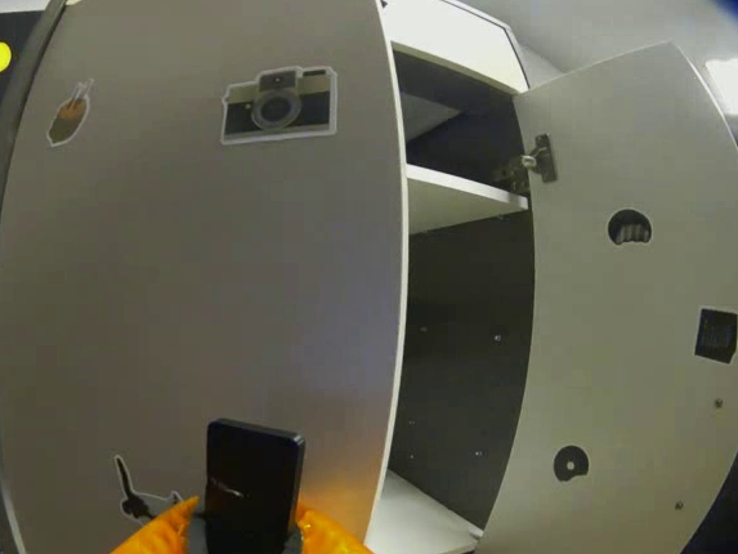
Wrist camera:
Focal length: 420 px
Input: Does the spot at pixel (321, 436) sit beyond the 2.9 inches mark from the camera? Answer yes or no.
Output: Yes.
Input: The spot at pixel (402, 485) vs the spot at pixel (481, 487), which is nearer the lens?
Output: The spot at pixel (481, 487).
Input: Estimate the distance from the camera to the spot at pixel (375, 447). No need to be exact.
Output: Approx. 5 inches.
Input: Estimate how far from the lens the spot at pixel (302, 295) is. No need to be exact.
Output: Approx. 5 inches.
Input: Taking the spot at pixel (323, 402) as the closer one, how much farther is the spot at pixel (490, 338)? No need to be exact.
Output: Approx. 3 inches.
